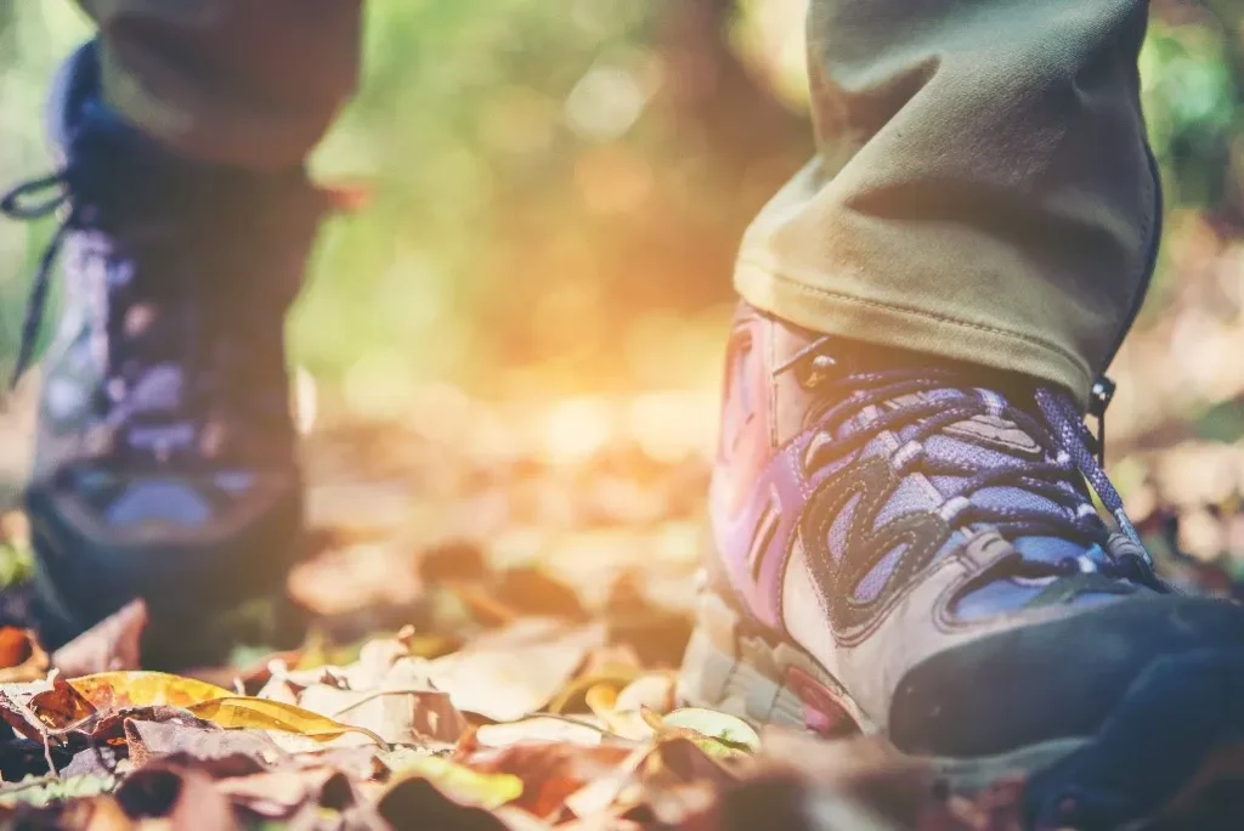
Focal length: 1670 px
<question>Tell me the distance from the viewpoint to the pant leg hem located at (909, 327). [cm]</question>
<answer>68.9 cm</answer>
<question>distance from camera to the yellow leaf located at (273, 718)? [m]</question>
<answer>0.670 m</answer>
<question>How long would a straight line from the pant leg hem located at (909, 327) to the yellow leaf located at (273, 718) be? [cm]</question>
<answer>30.3 cm</answer>
